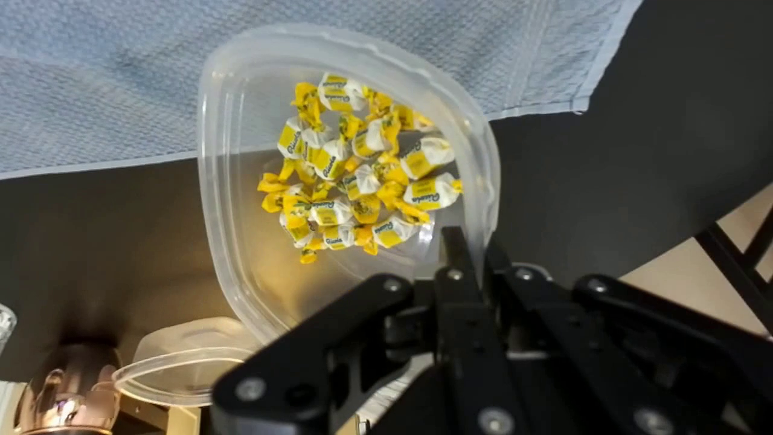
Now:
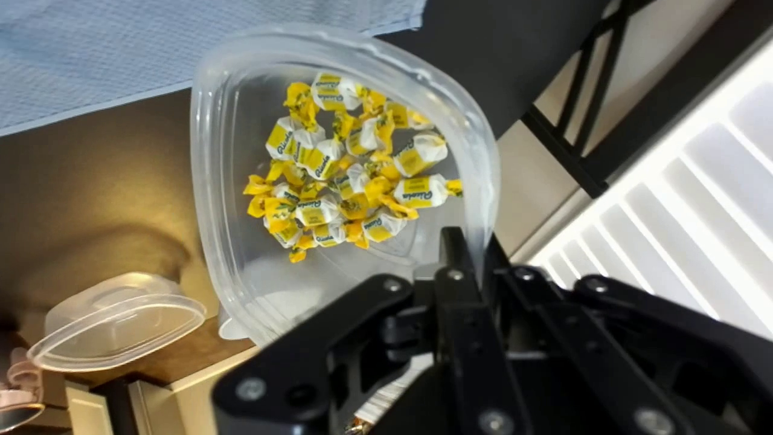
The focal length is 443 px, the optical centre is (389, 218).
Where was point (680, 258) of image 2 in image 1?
out of view
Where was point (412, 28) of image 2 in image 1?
[575, 110]
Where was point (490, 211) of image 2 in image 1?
moved
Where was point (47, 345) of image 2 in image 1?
[132, 372]
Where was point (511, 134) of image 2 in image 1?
[675, 248]
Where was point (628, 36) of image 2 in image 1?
out of view
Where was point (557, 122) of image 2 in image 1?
[748, 248]
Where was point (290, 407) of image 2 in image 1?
on the gripper
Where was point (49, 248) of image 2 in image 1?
[154, 278]
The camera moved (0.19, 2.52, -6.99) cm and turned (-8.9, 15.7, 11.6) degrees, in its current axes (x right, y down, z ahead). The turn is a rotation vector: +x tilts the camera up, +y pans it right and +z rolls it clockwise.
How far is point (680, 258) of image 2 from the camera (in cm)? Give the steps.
Match in image 1: out of view, so can't triangulate
Depth ≈ 72.6 cm
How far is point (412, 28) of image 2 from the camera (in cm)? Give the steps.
Match in image 1: (575, 110)
Lens distortion: small
Without the rotation = (575, 110) rotated by (8.9, -15.7, -11.6) degrees = (419, 20)
Parallax in y = 20 - 28 = -8 px, too small to triangulate
Depth ≈ 40.9 cm
